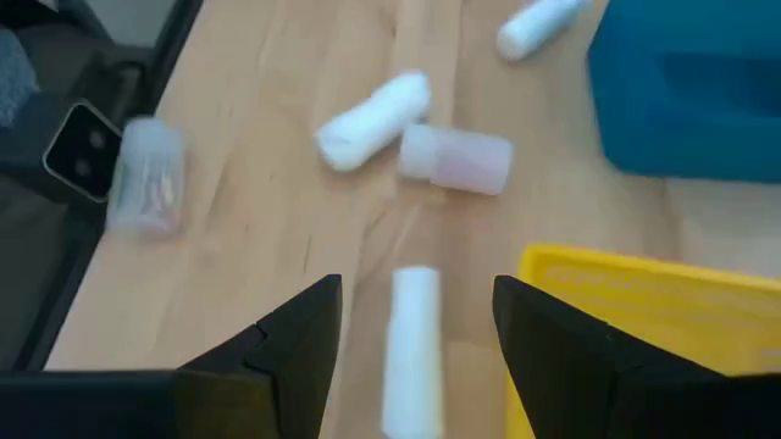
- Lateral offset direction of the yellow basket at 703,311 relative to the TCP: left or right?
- right
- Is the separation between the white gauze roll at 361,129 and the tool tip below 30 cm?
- yes
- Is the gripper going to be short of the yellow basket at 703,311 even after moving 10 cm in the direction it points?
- no
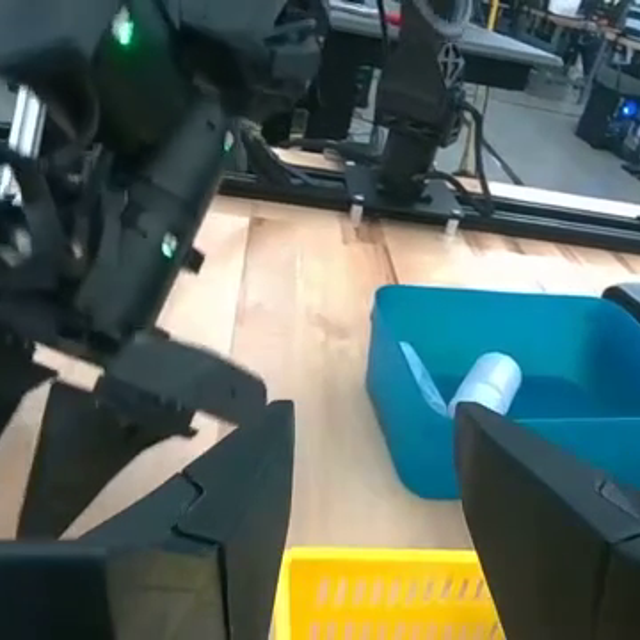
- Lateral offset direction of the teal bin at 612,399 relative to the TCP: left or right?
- right
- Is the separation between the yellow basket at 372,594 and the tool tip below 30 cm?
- yes
